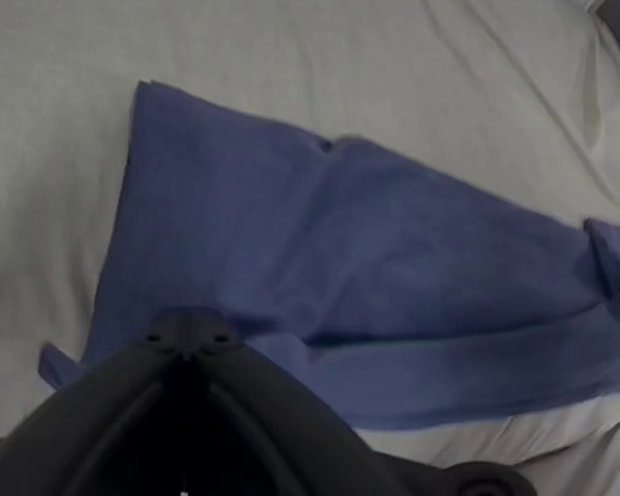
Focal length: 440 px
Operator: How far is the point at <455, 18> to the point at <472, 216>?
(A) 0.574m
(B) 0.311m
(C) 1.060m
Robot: (B) 0.311m
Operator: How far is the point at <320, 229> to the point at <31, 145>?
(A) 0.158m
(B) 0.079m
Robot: (A) 0.158m
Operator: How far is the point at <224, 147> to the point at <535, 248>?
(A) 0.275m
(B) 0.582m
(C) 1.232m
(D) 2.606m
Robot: (A) 0.275m
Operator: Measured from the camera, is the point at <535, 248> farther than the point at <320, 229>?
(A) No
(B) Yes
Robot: (B) Yes
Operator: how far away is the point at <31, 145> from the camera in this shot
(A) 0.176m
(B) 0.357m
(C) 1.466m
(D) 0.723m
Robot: (A) 0.176m
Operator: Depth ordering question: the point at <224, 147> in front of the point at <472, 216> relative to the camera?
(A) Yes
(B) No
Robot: (A) Yes
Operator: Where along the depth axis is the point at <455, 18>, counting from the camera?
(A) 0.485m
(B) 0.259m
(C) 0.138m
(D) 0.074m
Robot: (A) 0.485m
